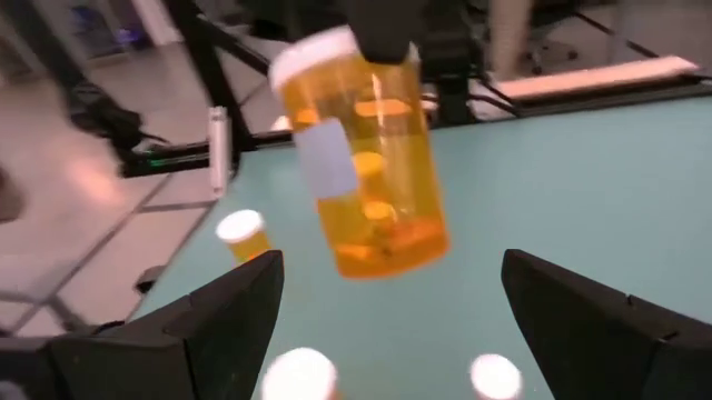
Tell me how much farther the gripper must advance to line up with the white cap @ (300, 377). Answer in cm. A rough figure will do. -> 7 centimetres
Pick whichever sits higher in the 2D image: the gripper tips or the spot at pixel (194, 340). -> the gripper tips
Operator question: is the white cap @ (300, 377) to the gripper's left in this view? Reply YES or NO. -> YES
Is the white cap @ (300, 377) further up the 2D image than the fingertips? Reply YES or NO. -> NO
